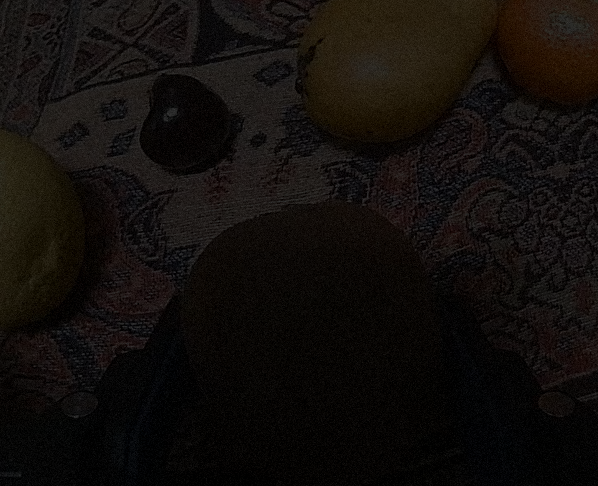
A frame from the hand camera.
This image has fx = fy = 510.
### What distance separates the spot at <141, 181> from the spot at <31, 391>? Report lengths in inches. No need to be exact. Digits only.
3

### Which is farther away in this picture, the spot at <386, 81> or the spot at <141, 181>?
spot at <141, 181>

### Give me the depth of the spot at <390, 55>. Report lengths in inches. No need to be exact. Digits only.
5

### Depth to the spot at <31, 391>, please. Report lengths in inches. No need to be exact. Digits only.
5

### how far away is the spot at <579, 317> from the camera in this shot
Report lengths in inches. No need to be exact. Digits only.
5

